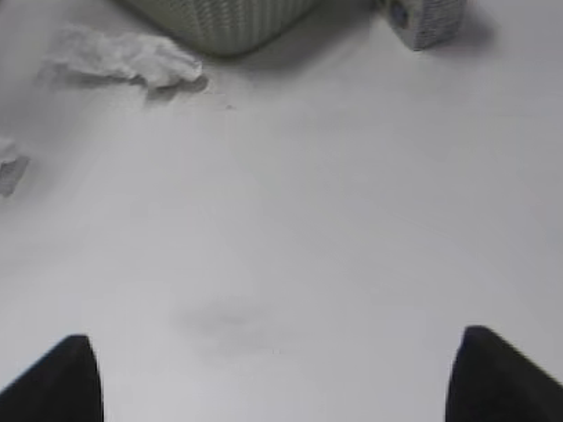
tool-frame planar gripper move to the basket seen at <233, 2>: 0.8 inches left; 1.5 inches up
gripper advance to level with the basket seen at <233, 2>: 13.2 inches
